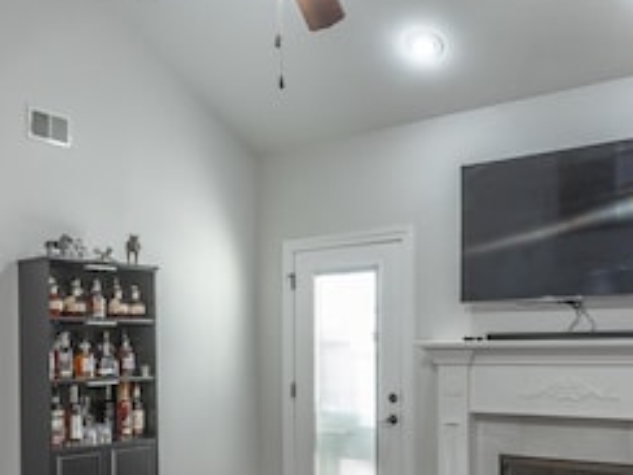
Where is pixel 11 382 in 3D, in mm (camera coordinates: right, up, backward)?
(-1751, -846, -4478)

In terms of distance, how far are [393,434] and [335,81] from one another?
2359 mm

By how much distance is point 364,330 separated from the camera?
5.52 metres

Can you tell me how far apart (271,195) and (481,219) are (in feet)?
6.08

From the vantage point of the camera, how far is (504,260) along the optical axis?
482 centimetres

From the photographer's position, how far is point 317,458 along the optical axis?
5.62 metres

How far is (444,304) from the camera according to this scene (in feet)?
16.9

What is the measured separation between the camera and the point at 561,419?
4533mm

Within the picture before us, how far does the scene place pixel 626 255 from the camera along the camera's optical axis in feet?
14.4

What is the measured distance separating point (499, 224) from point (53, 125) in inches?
108

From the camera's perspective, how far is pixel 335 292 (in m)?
5.71

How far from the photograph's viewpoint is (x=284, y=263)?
6.00 m

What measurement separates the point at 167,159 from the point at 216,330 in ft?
4.15

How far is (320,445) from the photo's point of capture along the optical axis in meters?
5.63

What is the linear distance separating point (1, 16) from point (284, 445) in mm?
3366

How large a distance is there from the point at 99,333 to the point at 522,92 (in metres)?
2.99

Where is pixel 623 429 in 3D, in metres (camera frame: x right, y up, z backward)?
(1.71, -1.08, -4.34)

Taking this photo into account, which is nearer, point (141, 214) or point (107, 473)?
point (107, 473)

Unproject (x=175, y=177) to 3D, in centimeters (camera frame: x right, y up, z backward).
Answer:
(-98, 38, -562)

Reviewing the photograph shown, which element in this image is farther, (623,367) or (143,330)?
(143,330)
